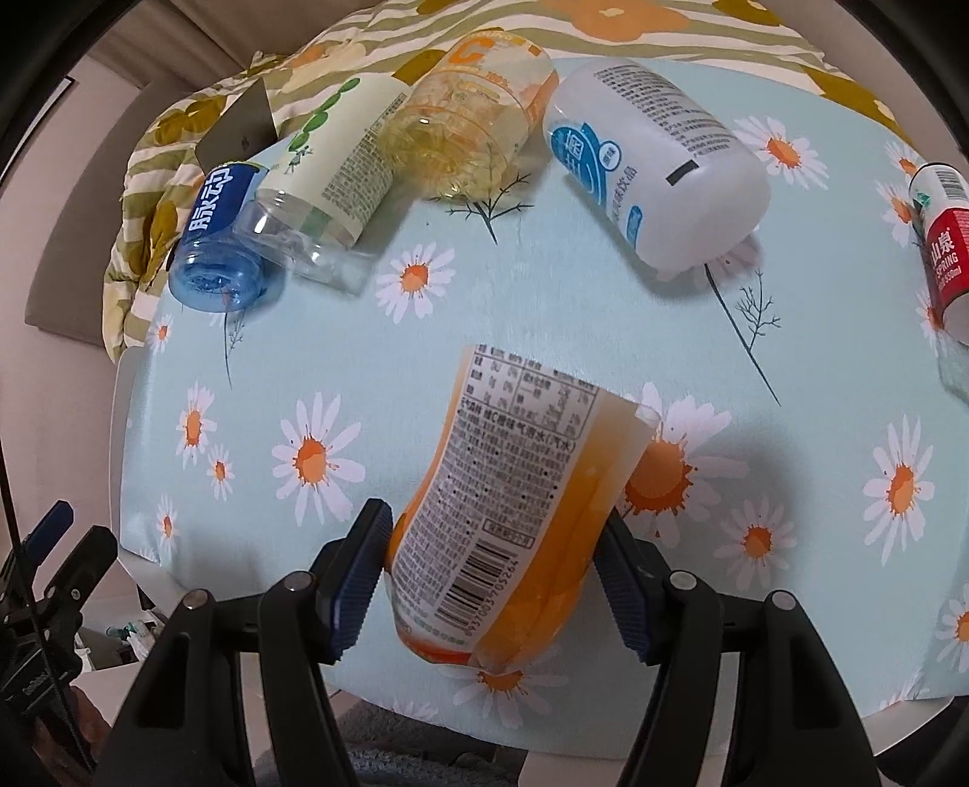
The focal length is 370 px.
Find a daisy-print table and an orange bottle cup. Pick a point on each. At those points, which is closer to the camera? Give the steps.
Daisy-print table: pixel (424, 339), depth ≈ 15.8 cm
Orange bottle cup: pixel (515, 515), depth ≈ 8.0 cm
Depths: 8.0 < 15.8
Closer to the camera: orange bottle cup
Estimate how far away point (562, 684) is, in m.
0.120
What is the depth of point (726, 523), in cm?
11.3
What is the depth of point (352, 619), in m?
0.072
